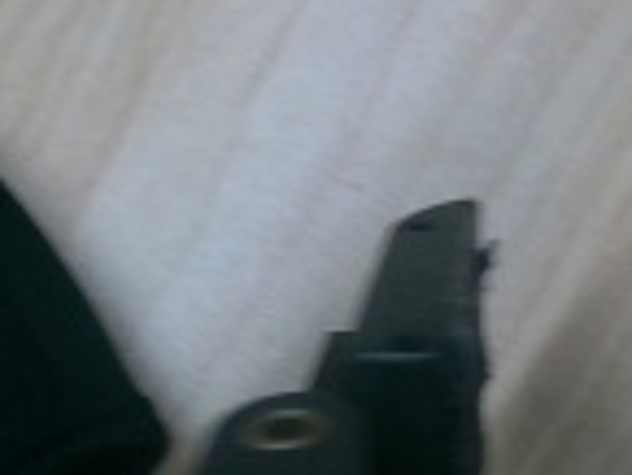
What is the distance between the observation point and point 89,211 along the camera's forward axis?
141 mm

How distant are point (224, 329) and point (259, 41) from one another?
0.148 ft

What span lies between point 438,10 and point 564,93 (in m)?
0.024

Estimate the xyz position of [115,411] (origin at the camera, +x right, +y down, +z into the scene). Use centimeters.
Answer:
(-2.3, 2.1, 12.2)

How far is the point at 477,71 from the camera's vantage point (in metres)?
0.141

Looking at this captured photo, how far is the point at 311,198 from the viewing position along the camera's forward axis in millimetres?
137

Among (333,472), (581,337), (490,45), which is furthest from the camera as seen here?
(490,45)

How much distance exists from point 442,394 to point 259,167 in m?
0.070

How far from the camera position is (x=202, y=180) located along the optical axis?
0.461 feet

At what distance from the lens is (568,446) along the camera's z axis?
117 millimetres

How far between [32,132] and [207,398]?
48mm

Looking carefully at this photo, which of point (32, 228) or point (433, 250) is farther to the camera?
point (32, 228)

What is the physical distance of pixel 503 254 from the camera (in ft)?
0.422

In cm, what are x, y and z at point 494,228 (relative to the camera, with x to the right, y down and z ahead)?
(2.5, -0.1, 13.0)

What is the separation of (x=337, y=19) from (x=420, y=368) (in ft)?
0.276

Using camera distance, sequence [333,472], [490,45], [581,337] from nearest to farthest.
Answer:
[333,472] → [581,337] → [490,45]

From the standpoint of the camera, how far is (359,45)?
0.146 meters

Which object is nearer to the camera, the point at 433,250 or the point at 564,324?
the point at 433,250

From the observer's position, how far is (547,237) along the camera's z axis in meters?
0.129

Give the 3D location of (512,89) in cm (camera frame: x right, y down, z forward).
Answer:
(2.9, -2.2, 13.9)

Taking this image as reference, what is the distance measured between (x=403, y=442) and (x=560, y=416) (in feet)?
0.157

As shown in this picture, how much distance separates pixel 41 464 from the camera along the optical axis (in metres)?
0.117
